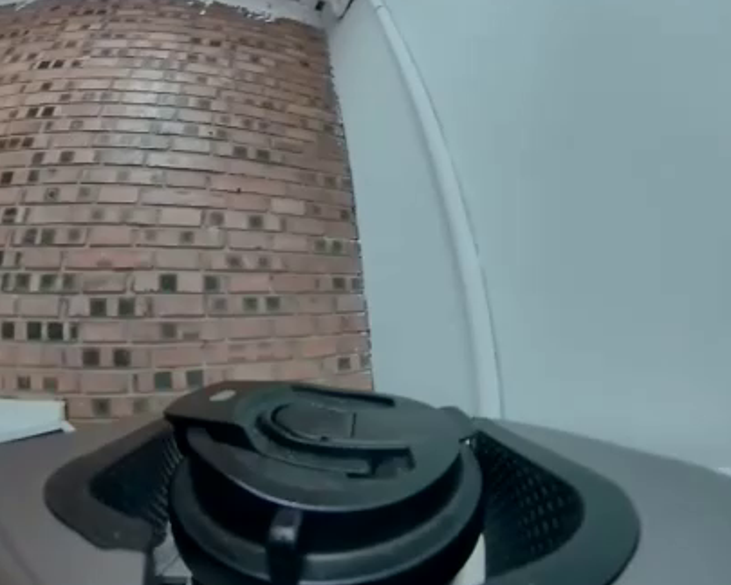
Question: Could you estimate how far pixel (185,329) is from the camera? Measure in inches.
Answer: approx. 22 in

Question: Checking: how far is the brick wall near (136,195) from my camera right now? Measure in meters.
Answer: approx. 0.53 m

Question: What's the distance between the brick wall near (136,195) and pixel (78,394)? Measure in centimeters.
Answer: approx. 52 cm

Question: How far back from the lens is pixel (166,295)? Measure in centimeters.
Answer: approx. 55 cm

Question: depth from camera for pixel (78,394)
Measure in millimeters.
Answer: approx. 395 mm

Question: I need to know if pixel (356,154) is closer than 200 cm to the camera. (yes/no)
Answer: yes

